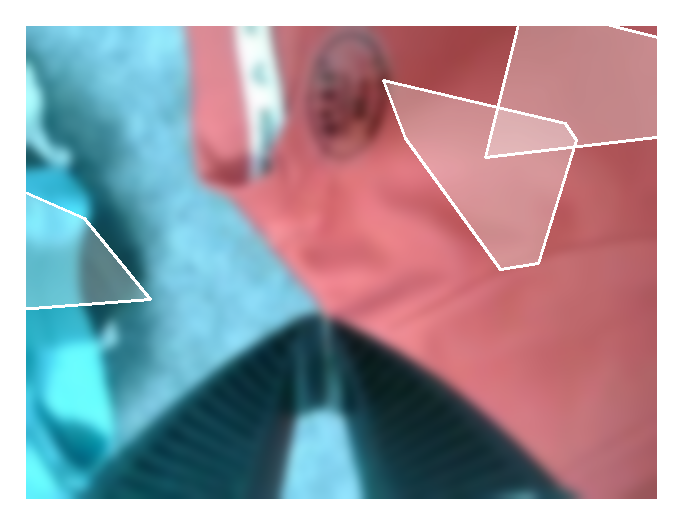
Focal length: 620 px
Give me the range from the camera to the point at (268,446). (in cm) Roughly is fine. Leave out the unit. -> 10
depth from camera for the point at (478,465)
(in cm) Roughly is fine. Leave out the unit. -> 9
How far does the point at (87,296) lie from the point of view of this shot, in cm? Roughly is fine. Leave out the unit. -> 18
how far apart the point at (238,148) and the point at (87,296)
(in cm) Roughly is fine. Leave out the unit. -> 6
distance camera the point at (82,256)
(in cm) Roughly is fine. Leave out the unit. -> 18
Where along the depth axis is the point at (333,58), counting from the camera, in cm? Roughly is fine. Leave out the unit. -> 17
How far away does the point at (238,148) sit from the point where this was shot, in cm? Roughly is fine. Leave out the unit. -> 17
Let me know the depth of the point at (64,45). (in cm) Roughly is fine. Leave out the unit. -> 18
